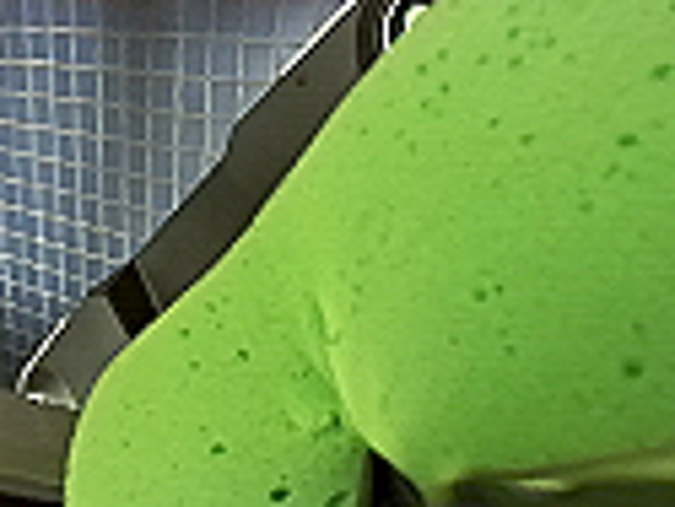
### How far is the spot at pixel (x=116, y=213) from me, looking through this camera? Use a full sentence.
Along the camera's viewing axis, the spot at pixel (x=116, y=213) is 78.3 cm out.

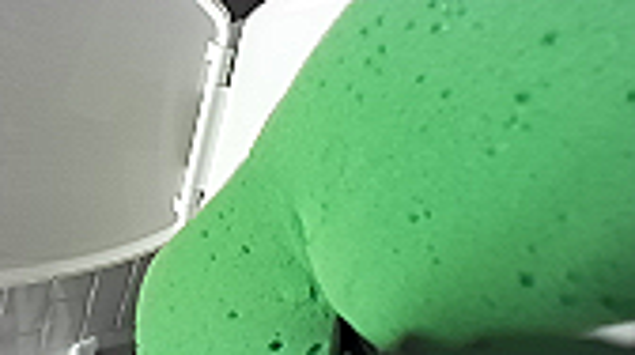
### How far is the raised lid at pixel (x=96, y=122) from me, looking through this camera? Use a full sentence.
Along the camera's viewing axis, the raised lid at pixel (x=96, y=122) is 33.0 cm out.

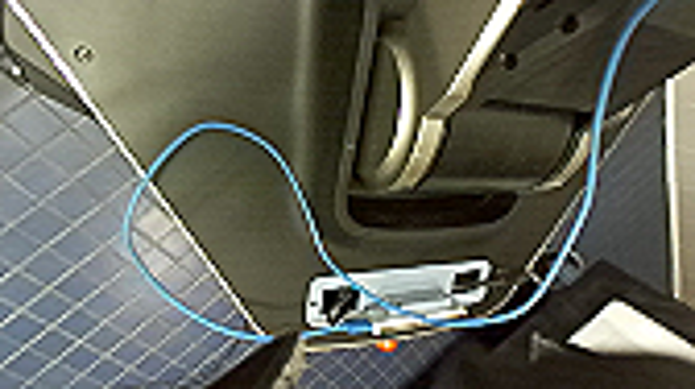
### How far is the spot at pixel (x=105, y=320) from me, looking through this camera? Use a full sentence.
Along the camera's viewing axis, the spot at pixel (x=105, y=320) is 62.0 cm out.

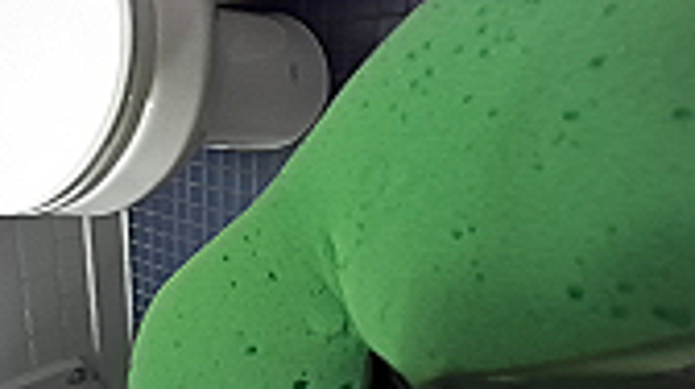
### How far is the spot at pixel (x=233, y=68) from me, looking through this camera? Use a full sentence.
Along the camera's viewing axis, the spot at pixel (x=233, y=68) is 56.1 cm out.

